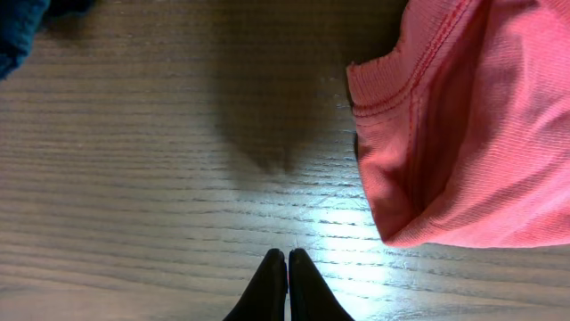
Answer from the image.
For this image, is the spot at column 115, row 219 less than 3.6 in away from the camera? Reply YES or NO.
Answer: NO.
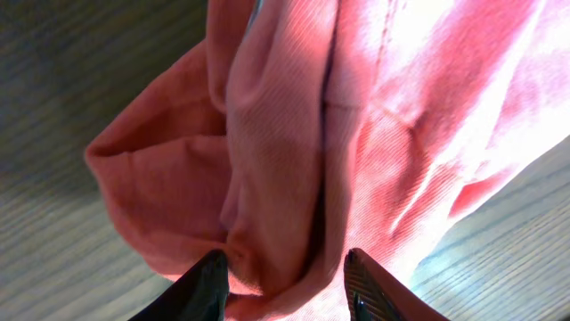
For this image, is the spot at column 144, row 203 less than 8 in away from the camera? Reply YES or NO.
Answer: YES.
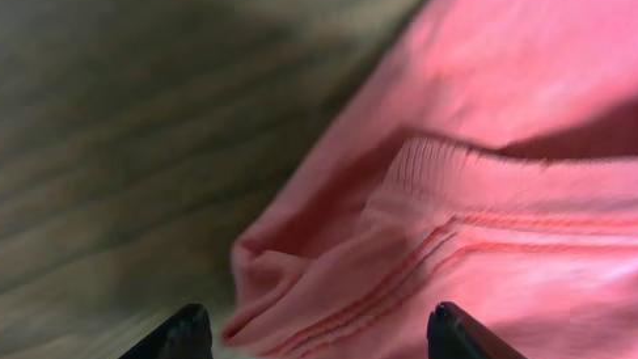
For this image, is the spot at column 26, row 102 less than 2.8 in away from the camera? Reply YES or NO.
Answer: NO.
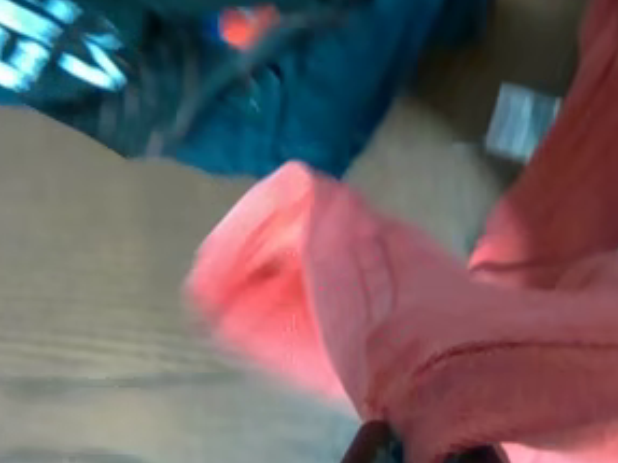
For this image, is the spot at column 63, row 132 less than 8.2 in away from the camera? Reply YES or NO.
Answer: NO.
